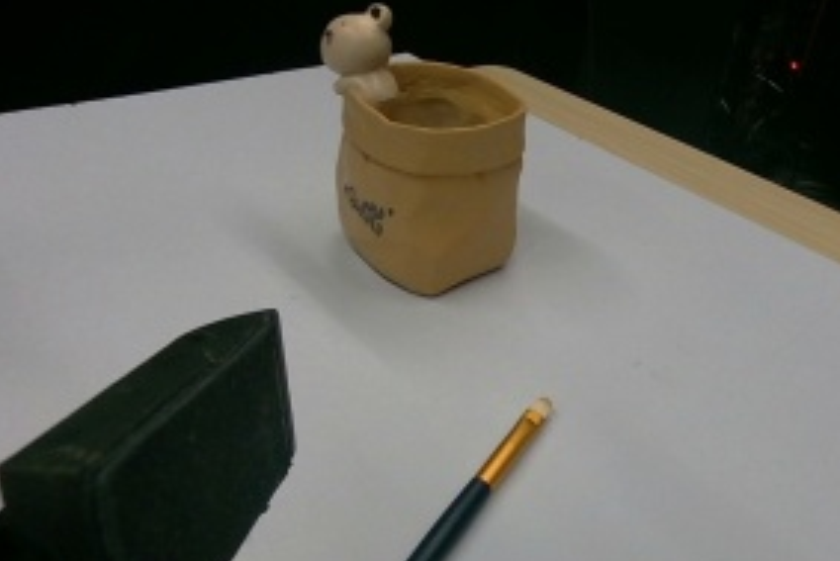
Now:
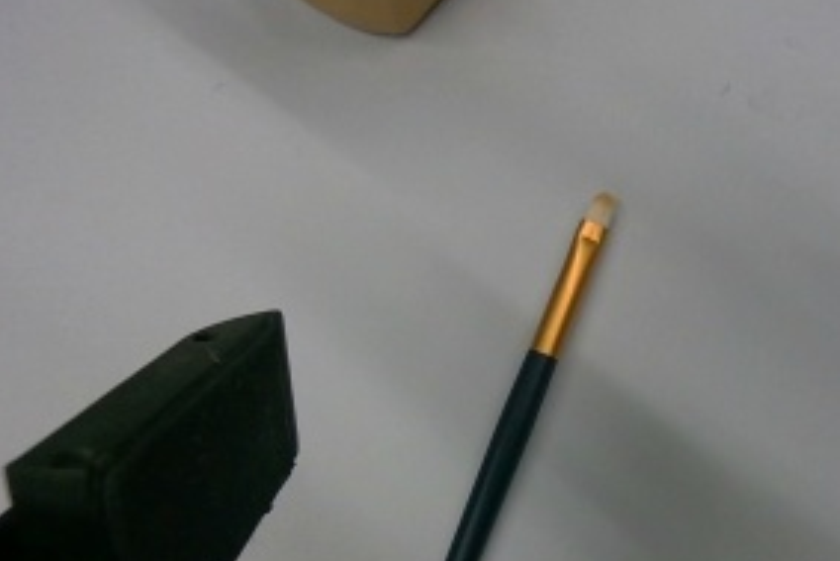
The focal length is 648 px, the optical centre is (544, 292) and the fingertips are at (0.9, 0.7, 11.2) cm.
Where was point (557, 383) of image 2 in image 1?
[491, 504]
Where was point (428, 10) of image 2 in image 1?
[453, 286]
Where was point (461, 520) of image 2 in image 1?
out of view
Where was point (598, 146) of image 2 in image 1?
[546, 376]
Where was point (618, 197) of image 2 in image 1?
[555, 405]
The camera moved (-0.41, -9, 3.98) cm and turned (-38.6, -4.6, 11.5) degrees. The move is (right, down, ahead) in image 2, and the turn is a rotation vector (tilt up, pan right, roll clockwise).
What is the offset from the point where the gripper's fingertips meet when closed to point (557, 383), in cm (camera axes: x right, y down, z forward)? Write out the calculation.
Same point in image 1: (491, 504)
Lens distortion: small
Corrected for the turn = (491, 504) rotated by (38.6, 4.6, -11.5) degrees = (543, 54)
Parallax in y = 54 - 383 = -329 px
Pixels from centre = 54 - 292 = -238 px
Depth = (focal length × move down - pixels from centre × move ahead) / parallax = (648 × (-9) - (-238) × 3.98) / (-329) = (-5832 - (-947.24)) / (-329) = -4884.76 / (-329) = 14.8 cm
Right of the camera = (x - centre x) × depth / focal length = (557 - 544) × 14.8 / 648 = 0.3 cm
Down from the camera = (y - centre y) × depth / focal length = (383 - 292) × 14.8 / 648 = 2.1 cm
From the fingertips = (right, down, depth) - fingertips = (0.3, 2.1, 14.8) - (0.9, 0.7, 11.2) = (-0.6, 1.4, 3.6) cm
Between the fingers? no
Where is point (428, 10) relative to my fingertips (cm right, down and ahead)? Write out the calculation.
Same point in image 1: (453, 286)
Lens distortion: small
Corrected for the turn = (453, 286) rotated by (38.6, 4.6, -11.5) degrees = (438, -208)
Parallax in y = -208 - 10 = -218 px
Pixels from centre = -208 - 292 = -500 px
Depth = (focal length × move down - pixels from centre × move ahead) / parallax = (648 × (-9) - (-500) × 3.98) / (-218) = (-5832 - (-1990)) / (-218) = -3842 / (-218) = 17.6 cm
Right of the camera = (x - centre x) × depth / focal length = (428 - 544) × 17.6 / 648 = -3.2 cm
Down from the camera = (y - centre y) × depth / focal length = (10 - 292) × 17.6 / 648 = -7.7 cm
From the fingertips = (right, down, depth) - fingertips = (-3.2, -7.7, 17.6) - (0.9, 0.7, 11.2) = (-4.1, -8.4, 6.4) cm
Between the fingers? no
